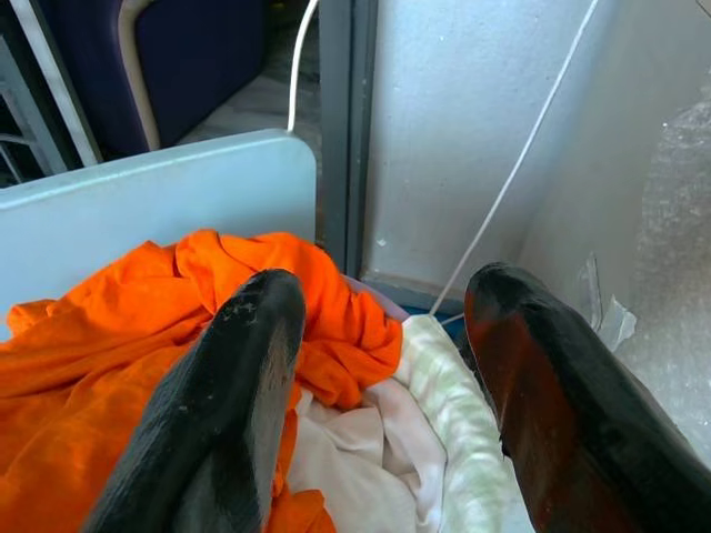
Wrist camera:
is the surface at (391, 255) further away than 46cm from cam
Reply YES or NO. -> YES
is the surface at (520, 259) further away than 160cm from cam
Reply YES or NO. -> NO
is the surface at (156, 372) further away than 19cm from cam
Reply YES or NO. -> YES
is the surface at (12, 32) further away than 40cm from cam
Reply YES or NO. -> YES
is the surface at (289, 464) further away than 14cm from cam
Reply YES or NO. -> YES
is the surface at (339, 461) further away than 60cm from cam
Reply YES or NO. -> NO
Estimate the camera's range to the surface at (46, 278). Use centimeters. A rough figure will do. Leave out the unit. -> 34
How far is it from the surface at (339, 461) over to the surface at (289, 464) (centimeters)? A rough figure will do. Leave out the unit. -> 4
